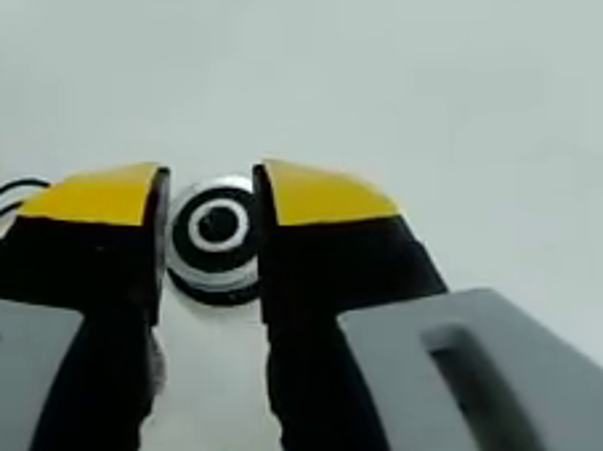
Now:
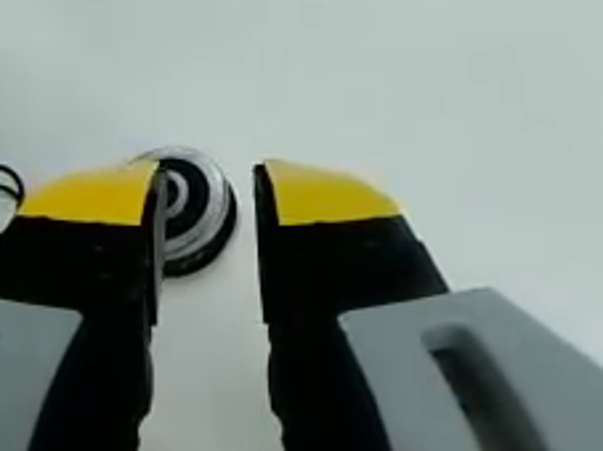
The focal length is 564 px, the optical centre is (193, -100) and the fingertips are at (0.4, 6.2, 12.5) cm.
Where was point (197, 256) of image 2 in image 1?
[242, 293]
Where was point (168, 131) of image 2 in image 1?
[185, 152]
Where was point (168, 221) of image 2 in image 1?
[214, 258]
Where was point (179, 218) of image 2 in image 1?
[227, 255]
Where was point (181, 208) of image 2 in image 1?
[234, 246]
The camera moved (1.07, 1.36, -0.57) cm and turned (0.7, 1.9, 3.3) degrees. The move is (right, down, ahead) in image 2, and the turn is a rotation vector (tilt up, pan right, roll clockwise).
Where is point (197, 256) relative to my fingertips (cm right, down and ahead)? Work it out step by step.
Same point in image 1: (242, 293)
Lens distortion: too large to triangulate
Depth: about 14.6 cm
Right of the camera: about 0.1 cm
Down from the camera: about 10.8 cm
From the fingertips = (right, down, depth) - fingertips = (0.1, 10.8, 14.6) - (0.4, 6.2, 12.5) = (-0.3, 4.6, 2.1) cm
Would closing now pinch that exact spot? no
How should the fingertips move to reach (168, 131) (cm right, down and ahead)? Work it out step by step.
Same point in image 1: (185, 152)
Lens distortion: too large to triangulate
Depth: about 20.4 cm
Right of the camera: about -1.0 cm
Down from the camera: about 8.9 cm
From the fingertips = (right, down, depth) - fingertips = (-1.0, 8.9, 20.4) - (0.4, 6.2, 12.5) = (-1.4, 2.7, 7.9) cm
Would closing now pinch that exact spot? no
